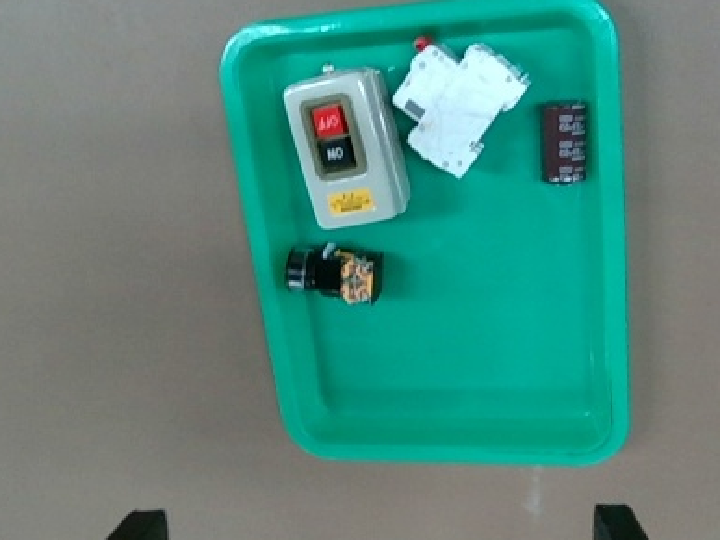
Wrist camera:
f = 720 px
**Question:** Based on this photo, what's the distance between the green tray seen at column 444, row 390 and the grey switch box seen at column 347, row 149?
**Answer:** Around 8.3 inches.

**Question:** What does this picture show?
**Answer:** A green tray on a brownish-grey surface holds a few electrical parts, seen from above.

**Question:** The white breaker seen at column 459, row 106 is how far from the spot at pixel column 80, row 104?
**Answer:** Looks like 11.8 inches.

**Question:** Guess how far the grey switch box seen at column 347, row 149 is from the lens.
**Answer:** About 18.2 inches from the camera.

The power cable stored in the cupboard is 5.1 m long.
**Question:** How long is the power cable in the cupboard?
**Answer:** 5.1 m

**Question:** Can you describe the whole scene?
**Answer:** A green tray sits on a plain brownish-grey surface, with a grey switch box, a white breaker-like part, a dark cylinder and a black switch-like part inside it. The parts are mostly in the upper half and left side of the tray. Two dark gripper tips show at the bottom edge of the photo.

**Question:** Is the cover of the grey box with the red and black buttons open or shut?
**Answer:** Shut

